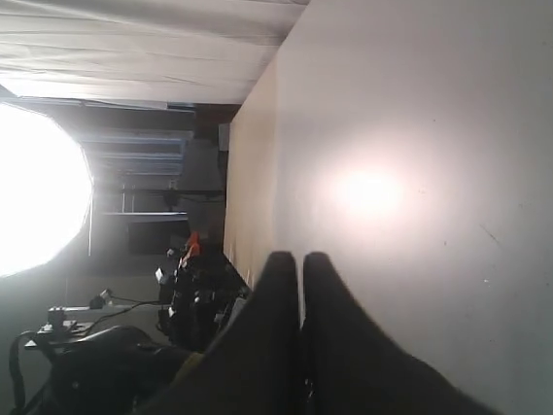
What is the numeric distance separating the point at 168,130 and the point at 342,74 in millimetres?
4562

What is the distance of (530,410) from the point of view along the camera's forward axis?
0.323 m

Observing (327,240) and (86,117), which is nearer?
(327,240)

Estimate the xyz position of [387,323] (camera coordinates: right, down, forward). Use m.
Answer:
(0.124, 0.129, 0.542)

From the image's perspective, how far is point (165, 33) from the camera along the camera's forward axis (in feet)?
4.427

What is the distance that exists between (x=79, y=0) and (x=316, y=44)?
0.621 metres

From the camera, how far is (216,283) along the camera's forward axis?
217.6 centimetres

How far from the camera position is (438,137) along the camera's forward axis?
0.432 metres

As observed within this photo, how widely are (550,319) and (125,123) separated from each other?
16.594ft

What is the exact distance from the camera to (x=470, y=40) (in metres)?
0.384

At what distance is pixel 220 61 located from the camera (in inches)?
66.01

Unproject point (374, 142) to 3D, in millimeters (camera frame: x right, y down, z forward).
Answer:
(119, -79, 573)

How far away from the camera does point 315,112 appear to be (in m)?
0.822

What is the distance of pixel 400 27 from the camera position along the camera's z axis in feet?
1.653

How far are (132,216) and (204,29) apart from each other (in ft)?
13.544

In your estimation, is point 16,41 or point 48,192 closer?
point 16,41

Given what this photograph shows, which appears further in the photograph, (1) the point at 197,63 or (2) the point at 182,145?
(2) the point at 182,145

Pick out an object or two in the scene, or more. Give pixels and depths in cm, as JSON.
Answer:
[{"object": "bright studio lamp", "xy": [26, 190], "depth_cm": 242.6}]
